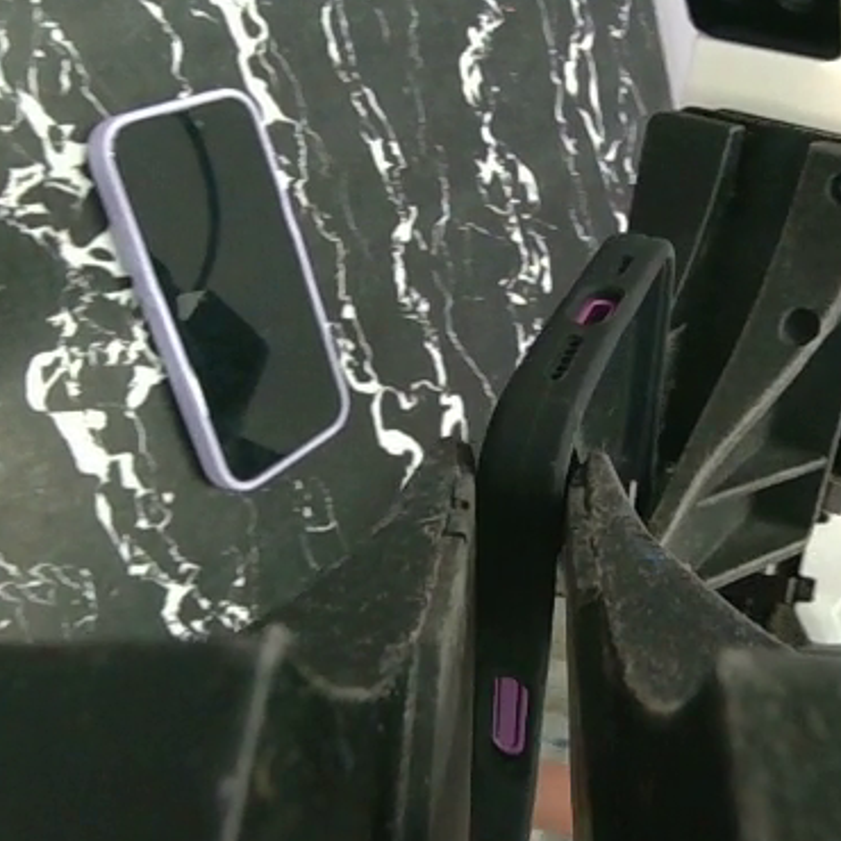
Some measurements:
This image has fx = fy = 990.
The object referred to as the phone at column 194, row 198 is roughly 15 cm long.
